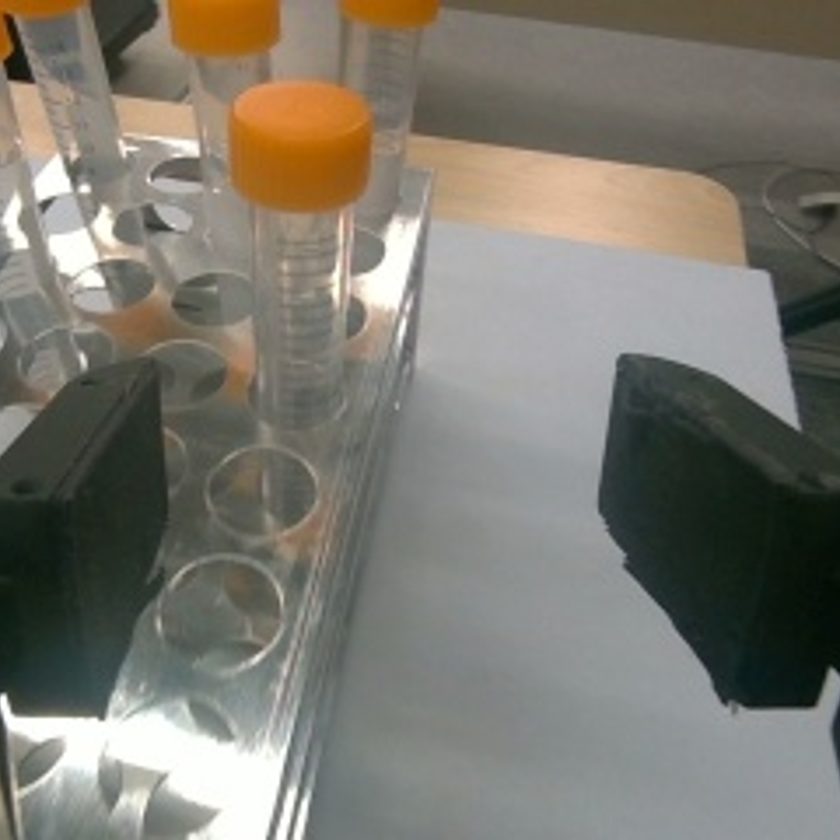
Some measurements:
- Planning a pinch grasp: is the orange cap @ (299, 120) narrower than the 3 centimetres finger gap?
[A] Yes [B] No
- A
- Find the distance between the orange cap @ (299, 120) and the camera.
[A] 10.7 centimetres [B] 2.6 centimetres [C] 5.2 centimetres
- A
